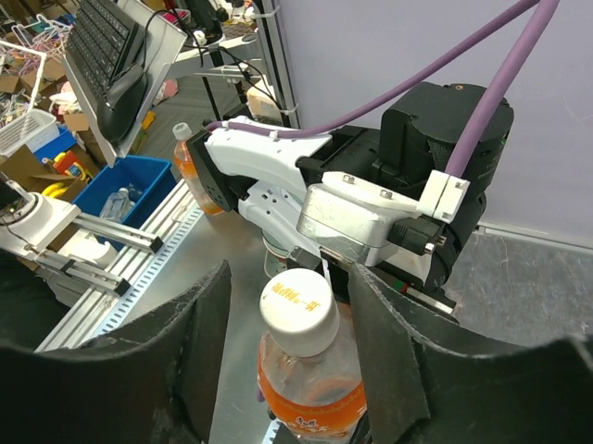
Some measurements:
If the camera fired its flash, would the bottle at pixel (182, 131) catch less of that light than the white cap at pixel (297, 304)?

yes

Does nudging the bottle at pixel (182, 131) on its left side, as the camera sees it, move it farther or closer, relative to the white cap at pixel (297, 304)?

closer

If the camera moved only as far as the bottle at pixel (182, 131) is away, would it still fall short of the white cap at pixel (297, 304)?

no

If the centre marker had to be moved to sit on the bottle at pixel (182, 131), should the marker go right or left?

left

